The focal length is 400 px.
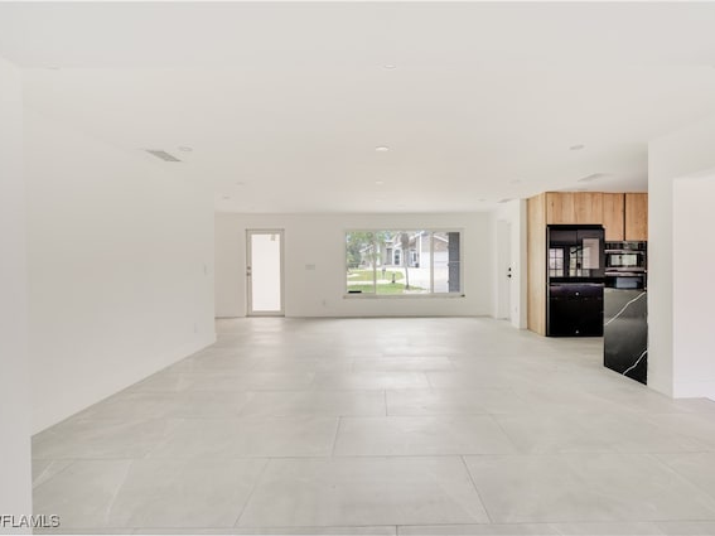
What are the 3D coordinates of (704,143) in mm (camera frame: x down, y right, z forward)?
(-1035, 2880, 3216)

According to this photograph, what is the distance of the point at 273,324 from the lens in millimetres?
8442

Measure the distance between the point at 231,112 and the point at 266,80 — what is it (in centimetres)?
69

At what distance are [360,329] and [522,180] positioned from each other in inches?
155

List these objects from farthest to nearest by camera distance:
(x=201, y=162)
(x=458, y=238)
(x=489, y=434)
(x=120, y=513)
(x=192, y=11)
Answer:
(x=458, y=238) > (x=201, y=162) > (x=489, y=434) > (x=120, y=513) > (x=192, y=11)

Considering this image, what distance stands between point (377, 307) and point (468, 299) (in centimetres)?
214

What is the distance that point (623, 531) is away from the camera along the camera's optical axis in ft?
6.06

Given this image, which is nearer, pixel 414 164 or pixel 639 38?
pixel 639 38

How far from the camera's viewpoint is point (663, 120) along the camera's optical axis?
126 inches

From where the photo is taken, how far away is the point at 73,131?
3.60 m

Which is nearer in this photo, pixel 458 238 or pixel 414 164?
pixel 414 164

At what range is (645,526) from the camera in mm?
1876

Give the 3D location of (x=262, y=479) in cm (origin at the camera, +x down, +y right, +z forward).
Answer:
(125, -55, 240)

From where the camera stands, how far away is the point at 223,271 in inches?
376

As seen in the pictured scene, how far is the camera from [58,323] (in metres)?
3.43

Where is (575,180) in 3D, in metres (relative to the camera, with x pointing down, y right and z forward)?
(-1.25, 3.15, 5.68)

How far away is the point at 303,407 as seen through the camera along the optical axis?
11.7ft

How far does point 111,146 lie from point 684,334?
575cm

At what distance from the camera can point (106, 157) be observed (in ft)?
13.2

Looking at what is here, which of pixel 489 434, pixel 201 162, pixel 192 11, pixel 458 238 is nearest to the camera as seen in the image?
pixel 192 11

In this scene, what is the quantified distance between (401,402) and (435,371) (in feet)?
3.85

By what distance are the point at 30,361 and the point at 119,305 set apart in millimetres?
1107

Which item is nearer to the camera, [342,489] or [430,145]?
[342,489]
